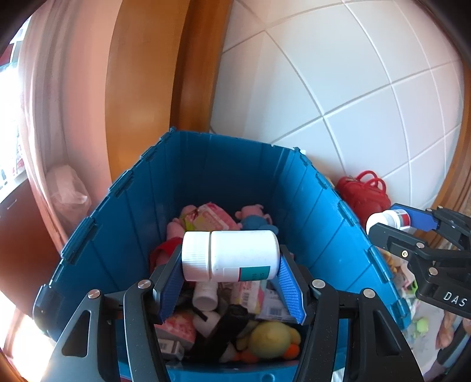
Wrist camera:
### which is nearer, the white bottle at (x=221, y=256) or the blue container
the white bottle

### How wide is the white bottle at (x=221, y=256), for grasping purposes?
3.1 centimeters

